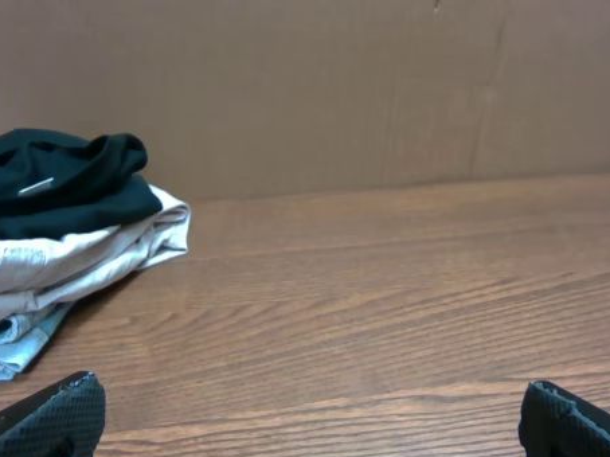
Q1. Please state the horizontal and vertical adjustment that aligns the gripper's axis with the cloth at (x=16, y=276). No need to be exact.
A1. Move 20cm left and 8cm down.

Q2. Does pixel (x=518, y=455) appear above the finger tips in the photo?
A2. No.

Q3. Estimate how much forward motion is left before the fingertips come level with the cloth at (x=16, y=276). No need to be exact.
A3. Around 18cm to go.

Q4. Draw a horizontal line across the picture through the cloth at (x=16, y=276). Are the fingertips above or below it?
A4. In the picture, the fingertips are below the cloth at (x=16, y=276).

